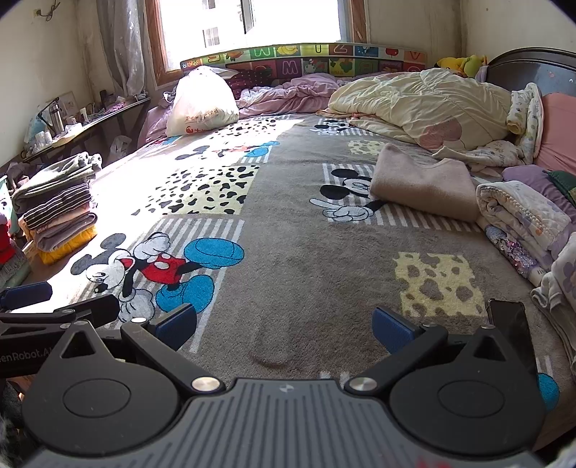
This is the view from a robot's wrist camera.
Q1. Find which of the spot at (242, 193) and the spot at (278, 146) lies farther from the camera.
A1. the spot at (278, 146)

Q2. Roughly how far is the spot at (502, 224) from the spot at (219, 53) in the actual scene? A rough figure will do.
A2. roughly 191 cm

Q3. How far are the spot at (79, 257) and the spot at (230, 303) from each other? A rough figure will do.
A3. roughly 42 cm

